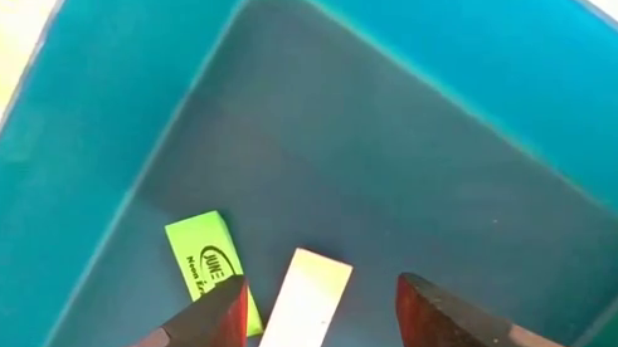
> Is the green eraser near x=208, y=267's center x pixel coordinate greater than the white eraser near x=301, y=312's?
no
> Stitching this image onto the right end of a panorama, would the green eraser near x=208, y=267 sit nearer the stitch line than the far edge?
yes
